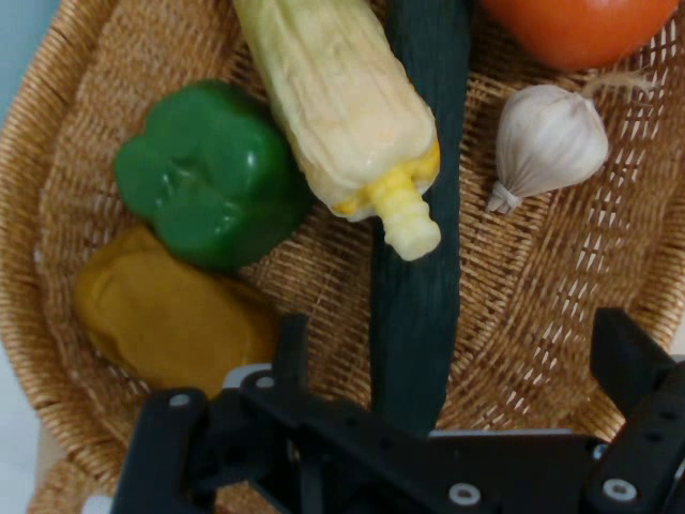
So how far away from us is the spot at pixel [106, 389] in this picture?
The range from the camera to the spot at pixel [106, 389] is 27.3 centimeters.
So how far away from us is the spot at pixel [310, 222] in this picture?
The range from the camera to the spot at pixel [310, 222] is 31.6 centimeters.
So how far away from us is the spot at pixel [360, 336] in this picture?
The range from the camera to the spot at pixel [360, 336] is 30.6 centimeters.
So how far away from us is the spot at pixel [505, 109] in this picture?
The range from the camera to the spot at pixel [505, 109] is 28.3 centimeters.
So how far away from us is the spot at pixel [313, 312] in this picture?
The range from the camera to the spot at pixel [313, 312] is 30.9 centimeters.
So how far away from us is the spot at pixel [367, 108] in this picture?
The range from the camera to the spot at pixel [367, 108] is 22.1 centimeters.
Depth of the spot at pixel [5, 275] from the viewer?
From the viewpoint of this photo, the spot at pixel [5, 275] is 24.6 centimeters away.
